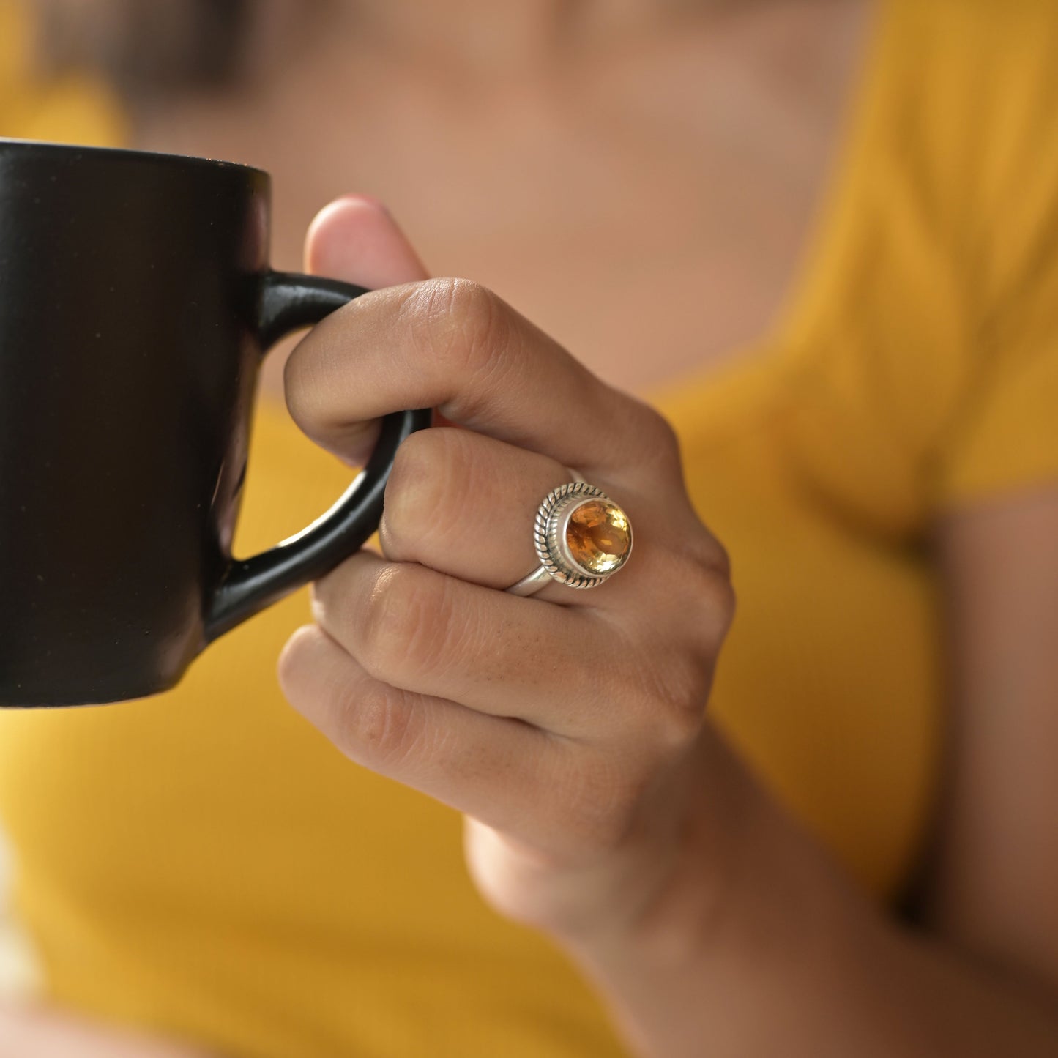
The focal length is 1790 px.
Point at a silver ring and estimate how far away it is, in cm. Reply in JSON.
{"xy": [577, 539], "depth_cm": 27.5}
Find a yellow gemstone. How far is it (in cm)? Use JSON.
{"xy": [599, 537], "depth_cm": 27.5}
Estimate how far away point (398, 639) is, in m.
0.277
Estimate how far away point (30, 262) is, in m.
0.252
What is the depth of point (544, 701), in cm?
28.8
